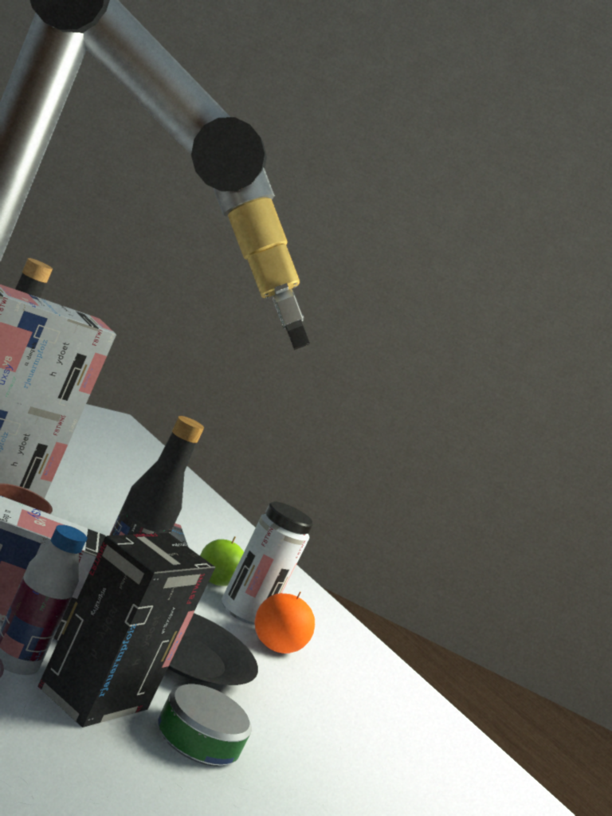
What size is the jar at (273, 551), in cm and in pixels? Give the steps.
Real size ≈ 15.3 cm
Endpoints: (240, 620), (294, 508)
Size in the image = √((294 - 240)² + (620 - 508)²) = 124 px
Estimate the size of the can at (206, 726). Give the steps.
Real size ≈ 8.2 cm
Endpoints: (164, 705), (244, 745)
Size in the image = √((244 - 164)² + (745 - 705)²) = 89 px
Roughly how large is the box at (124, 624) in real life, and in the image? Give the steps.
Real size ≈ 18.7 cm
Endpoints: (78, 723), (169, 533)
Size in the image = √((169 - 78)² + (723 - 533)²) = 211 px
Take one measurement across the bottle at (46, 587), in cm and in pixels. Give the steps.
Real size ≈ 14.3 cm
Endpoints: (9, 671), (74, 527)
Size in the image = √((74 - 9)² + (671 - 527)²) = 158 px
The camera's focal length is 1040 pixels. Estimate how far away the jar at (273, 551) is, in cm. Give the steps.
Depth = focal length × real size / size in the image = 1040 × 15.3 / 124 = 128.3 cm
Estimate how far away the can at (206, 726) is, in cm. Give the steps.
Depth = focal length × real size / size in the image = 1040 × 8.2 / 89 = 95.8 cm
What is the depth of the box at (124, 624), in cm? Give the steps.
Depth = focal length × real size / size in the image = 1040 × 18.7 / 211 = 92.2 cm
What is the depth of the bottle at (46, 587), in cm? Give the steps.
Depth = focal length × real size / size in the image = 1040 × 14.3 / 158 = 94.1 cm
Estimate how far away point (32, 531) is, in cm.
100.9
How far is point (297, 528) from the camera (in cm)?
127.7
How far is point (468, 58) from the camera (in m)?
3.316
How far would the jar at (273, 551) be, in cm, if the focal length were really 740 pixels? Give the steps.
Depth = focal length × real size / size in the image = 740 × 15.3 / 124 = 91.3 cm
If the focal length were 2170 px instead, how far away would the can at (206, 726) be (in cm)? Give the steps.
Depth = focal length × real size / size in the image = 2170 × 8.2 / 89 = 199.9 cm
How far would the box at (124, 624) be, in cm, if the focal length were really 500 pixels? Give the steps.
Depth = focal length × real size / size in the image = 500 × 18.7 / 211 = 44.3 cm
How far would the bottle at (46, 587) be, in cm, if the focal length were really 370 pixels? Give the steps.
Depth = focal length × real size / size in the image = 370 × 14.3 / 158 = 33.5 cm
